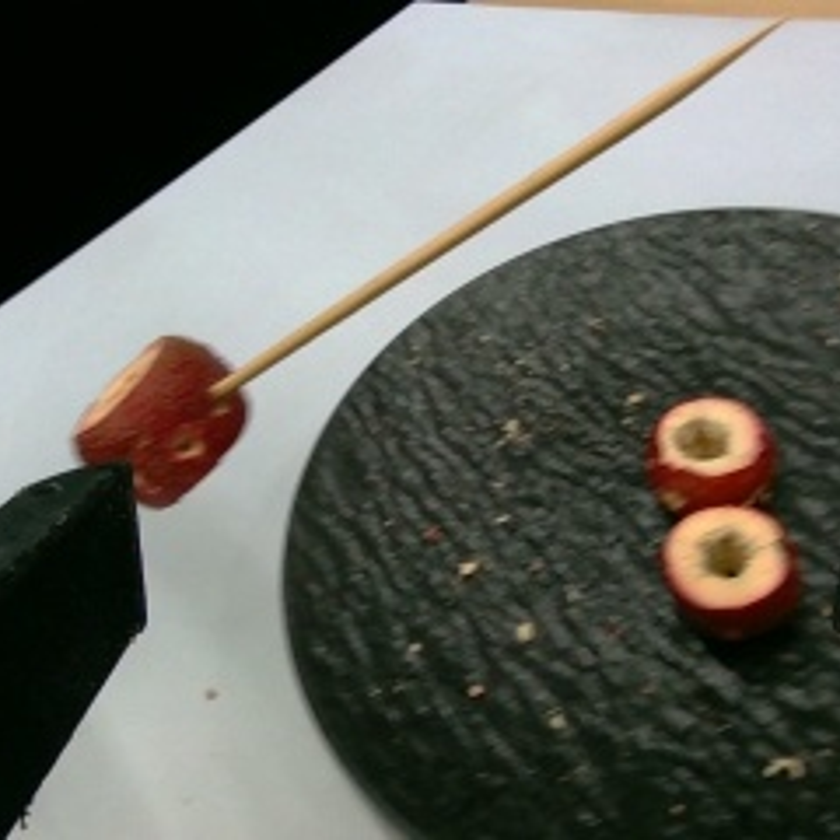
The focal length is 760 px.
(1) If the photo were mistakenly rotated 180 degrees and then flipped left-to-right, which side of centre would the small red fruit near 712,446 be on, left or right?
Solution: right
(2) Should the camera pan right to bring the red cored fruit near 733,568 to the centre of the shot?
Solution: yes
